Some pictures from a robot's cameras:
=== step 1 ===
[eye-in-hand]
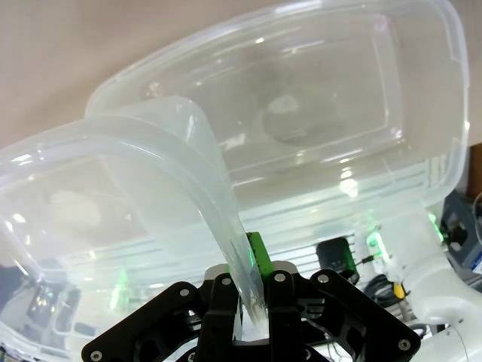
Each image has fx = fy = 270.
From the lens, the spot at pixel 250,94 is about 27.7 cm away.
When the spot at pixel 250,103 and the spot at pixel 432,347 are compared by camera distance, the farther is the spot at pixel 432,347.
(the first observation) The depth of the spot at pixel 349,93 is 27.3 cm.
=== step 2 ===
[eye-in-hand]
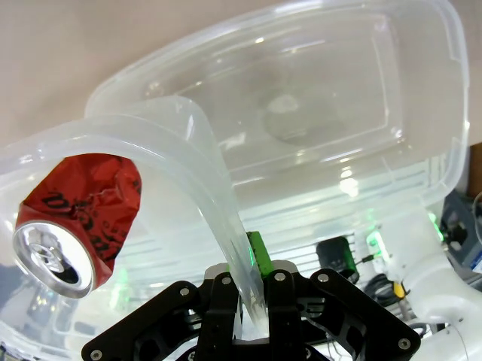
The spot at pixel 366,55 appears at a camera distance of 24.7 cm.
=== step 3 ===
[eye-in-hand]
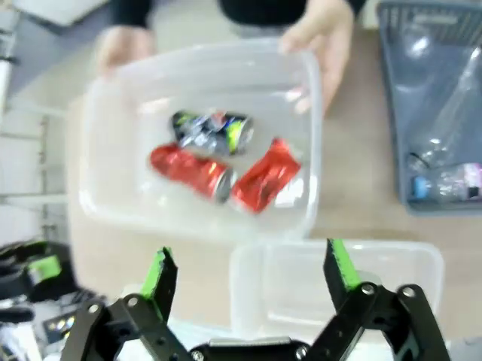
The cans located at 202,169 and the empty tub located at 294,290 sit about 29.7 cm from each other.
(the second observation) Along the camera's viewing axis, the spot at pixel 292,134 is 30.2 cm out.
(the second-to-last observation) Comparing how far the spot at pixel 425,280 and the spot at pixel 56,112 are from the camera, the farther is the spot at pixel 425,280.
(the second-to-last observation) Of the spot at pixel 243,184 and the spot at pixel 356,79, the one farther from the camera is the spot at pixel 243,184.
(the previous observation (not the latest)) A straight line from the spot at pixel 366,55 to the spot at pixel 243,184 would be 21.2 cm long.
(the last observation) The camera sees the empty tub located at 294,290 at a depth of 47.6 cm.
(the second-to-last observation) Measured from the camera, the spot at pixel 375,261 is 54.5 cm away.
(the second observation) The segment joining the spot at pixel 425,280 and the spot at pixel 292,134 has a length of 36.6 cm.
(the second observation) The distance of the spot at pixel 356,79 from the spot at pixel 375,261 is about 43.7 cm.
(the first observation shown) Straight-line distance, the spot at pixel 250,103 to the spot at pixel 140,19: 14.9 cm.
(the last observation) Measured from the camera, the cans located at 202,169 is 32.9 cm away.
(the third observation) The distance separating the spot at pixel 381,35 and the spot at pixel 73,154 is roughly 83.0 cm.
